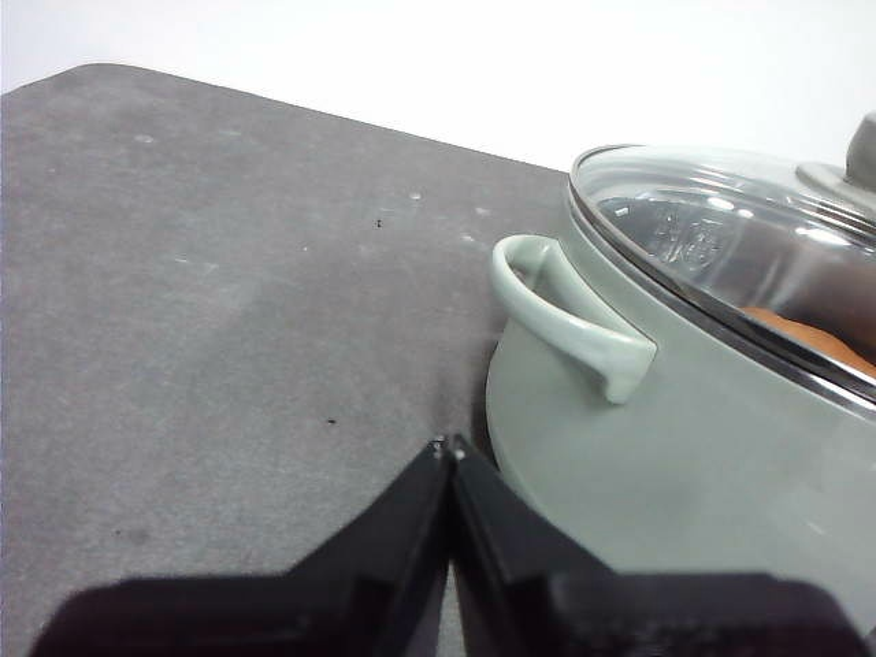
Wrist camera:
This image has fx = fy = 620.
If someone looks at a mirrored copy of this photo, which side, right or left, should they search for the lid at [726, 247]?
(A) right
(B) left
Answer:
B
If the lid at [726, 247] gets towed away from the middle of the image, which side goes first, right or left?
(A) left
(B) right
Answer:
B
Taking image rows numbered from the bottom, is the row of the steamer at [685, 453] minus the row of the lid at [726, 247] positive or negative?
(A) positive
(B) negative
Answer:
B
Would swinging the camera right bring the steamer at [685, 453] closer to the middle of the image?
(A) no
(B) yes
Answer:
B
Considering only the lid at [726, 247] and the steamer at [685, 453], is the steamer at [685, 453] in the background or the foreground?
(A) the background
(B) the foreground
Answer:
B
